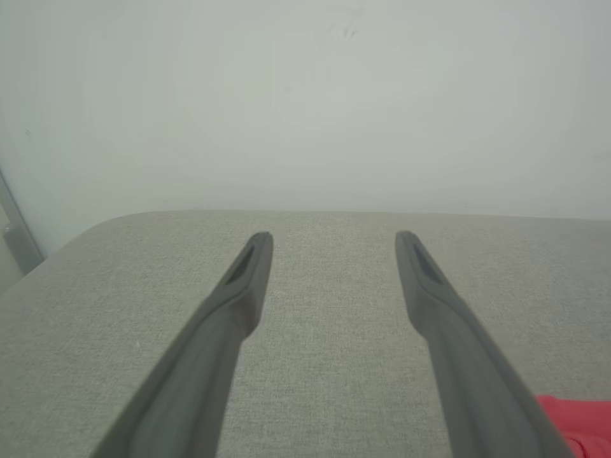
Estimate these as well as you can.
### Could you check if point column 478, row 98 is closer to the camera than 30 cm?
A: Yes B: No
B

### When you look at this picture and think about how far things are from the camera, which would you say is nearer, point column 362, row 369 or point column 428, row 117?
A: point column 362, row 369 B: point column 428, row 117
A

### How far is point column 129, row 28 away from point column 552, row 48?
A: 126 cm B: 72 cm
B

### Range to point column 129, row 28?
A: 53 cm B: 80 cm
A

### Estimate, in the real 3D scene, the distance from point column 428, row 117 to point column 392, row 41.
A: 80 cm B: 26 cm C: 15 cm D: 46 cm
C

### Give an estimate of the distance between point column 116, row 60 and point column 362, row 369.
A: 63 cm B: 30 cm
A

